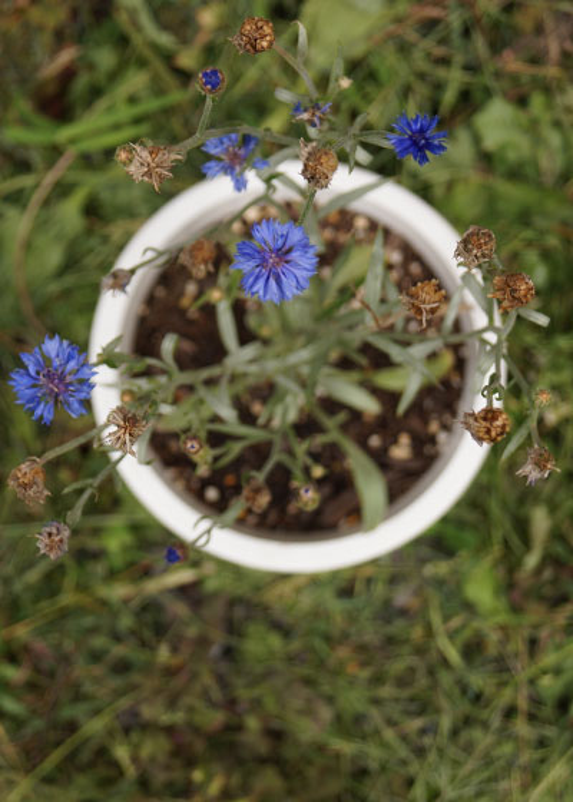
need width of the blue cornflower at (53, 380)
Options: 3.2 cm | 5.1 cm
3.2 cm
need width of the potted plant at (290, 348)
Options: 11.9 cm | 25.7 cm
25.7 cm
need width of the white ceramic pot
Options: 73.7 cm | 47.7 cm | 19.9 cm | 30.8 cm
19.9 cm
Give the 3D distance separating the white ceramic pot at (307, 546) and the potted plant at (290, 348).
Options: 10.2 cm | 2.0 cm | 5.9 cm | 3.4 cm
10.2 cm
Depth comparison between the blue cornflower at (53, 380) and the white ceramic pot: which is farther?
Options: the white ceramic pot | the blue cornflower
the white ceramic pot
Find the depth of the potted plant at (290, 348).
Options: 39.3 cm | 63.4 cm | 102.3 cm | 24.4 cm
63.4 cm
